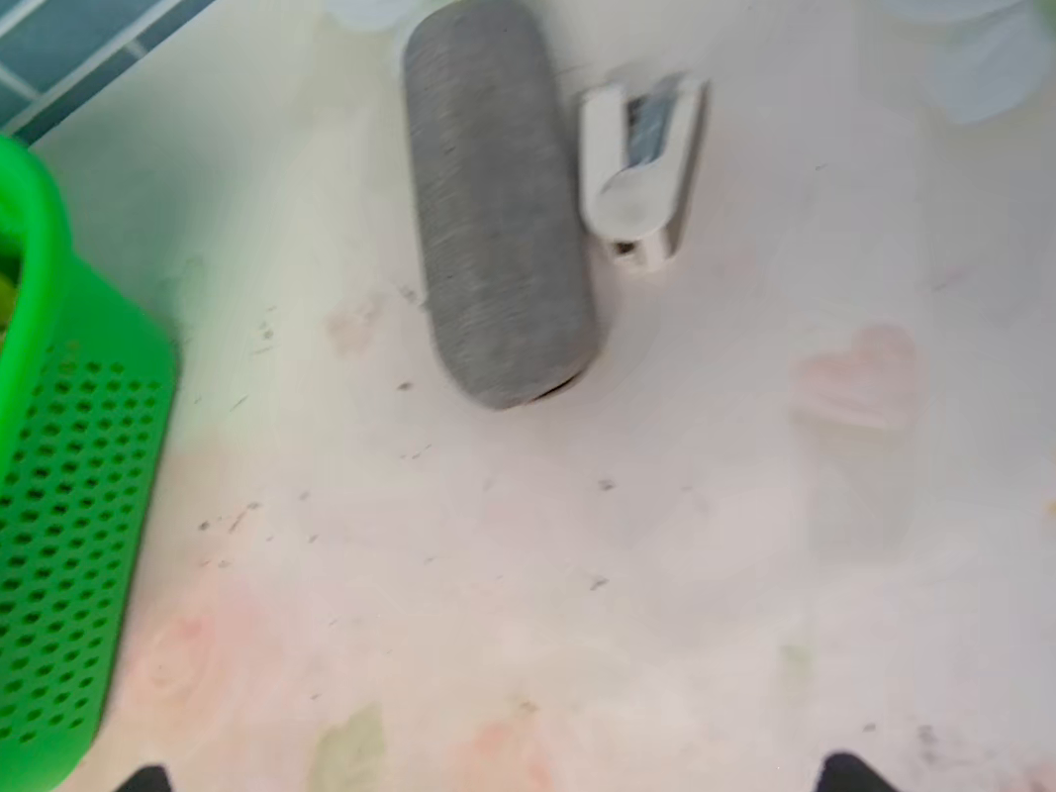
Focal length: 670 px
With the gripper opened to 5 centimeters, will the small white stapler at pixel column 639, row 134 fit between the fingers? Yes
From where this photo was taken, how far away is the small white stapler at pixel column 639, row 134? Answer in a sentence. Along the camera's viewing axis, the small white stapler at pixel column 639, row 134 is 9.3 inches out.
